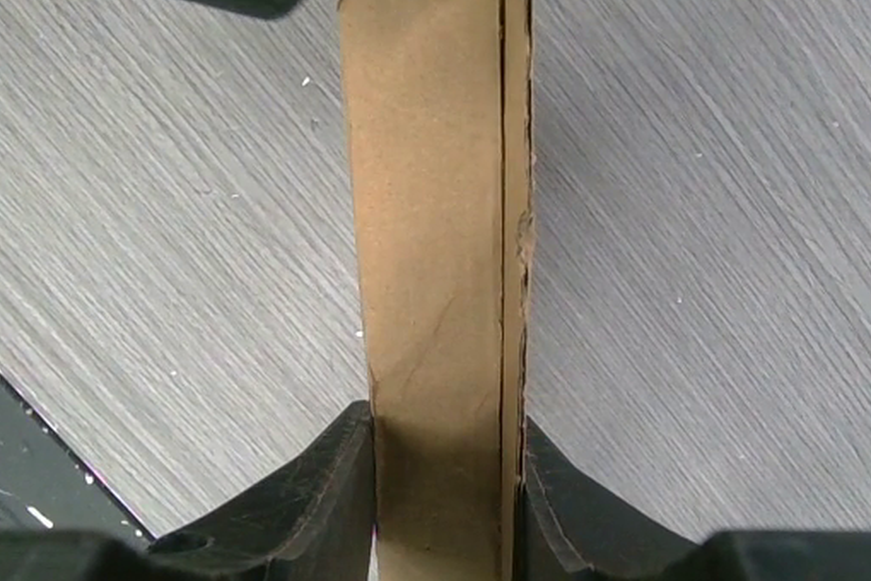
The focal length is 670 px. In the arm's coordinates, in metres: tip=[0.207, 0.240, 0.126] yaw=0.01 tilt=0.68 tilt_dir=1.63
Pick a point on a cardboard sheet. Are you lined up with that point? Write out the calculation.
Cardboard sheet: pixel (432, 2)
Where the gripper would land if lowered straight down: (439, 420)
Offset right in the picture ≈ 0.001 m
Offset up in the picture ≈ 0.078 m
Picture right, in the arm's axes = (cos(yaw), sin(yaw)) = (cos(0.01), sin(0.01)) = (1.000, 0.010)
Picture up, in the arm's axes = (-sin(yaw), cos(yaw)) = (-0.010, 1.000)
Move = offset right * picture right + offset up * picture up = 0.001 * (1.000, 0.010) + 0.078 * (-0.010, 1.000) = (0.000, 0.078) m
Goal = tip + move = (0.207, 0.240) + (0.000, 0.078) = (0.207, 0.318) m
Length of the move = sqrt(0.000^2 + 0.078^2) = 0.078 m
Lined up (within 0.02 m)? 0.078 >= 0.02, so no
